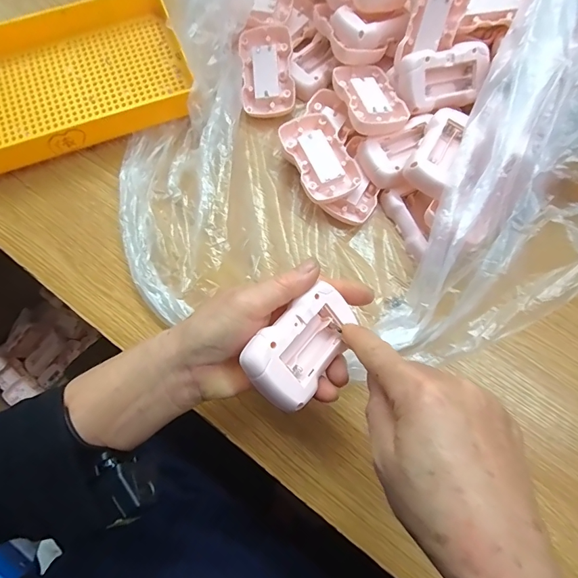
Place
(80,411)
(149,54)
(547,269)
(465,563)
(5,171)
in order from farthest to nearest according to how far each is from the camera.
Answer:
(149,54) → (5,171) → (547,269) → (80,411) → (465,563)

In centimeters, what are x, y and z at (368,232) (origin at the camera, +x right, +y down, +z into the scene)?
(7.6, -5.4, 36.0)

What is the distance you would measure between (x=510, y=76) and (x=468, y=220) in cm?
12.7

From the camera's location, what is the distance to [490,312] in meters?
0.301

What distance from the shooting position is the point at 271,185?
0.371 meters

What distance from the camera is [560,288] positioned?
27.8cm

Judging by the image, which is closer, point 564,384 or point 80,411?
point 80,411

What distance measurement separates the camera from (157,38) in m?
0.422

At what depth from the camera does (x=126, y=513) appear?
0.762 ft

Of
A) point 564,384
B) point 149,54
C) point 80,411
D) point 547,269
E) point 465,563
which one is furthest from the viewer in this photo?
point 149,54

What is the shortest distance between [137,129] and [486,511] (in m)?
0.416

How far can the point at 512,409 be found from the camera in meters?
0.331

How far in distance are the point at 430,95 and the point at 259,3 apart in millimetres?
208

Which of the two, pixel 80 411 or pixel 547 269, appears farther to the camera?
pixel 547 269

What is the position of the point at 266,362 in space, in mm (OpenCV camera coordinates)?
(-14, 44, 230)

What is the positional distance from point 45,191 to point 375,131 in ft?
1.082

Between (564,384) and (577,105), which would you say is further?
(564,384)

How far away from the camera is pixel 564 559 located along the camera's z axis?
0.983 ft

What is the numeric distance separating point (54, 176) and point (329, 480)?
39.0 cm

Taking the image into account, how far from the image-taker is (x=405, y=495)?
0.561 feet

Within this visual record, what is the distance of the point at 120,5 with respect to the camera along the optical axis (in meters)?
0.410

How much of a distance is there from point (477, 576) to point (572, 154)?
282 millimetres

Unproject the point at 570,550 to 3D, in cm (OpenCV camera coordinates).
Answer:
(22.3, 20.7, 30.1)
